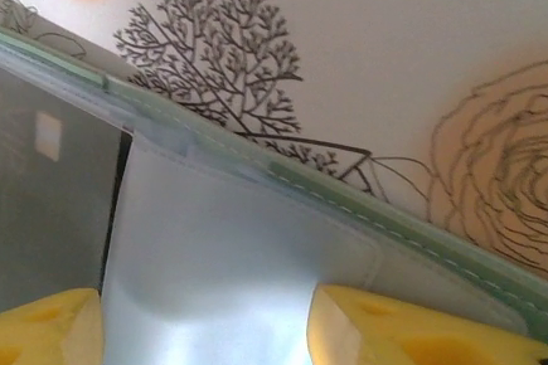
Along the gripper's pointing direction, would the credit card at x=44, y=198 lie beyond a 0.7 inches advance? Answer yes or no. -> yes
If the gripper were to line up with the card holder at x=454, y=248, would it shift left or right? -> right
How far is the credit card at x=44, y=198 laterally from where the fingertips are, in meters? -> left 0.044 meters
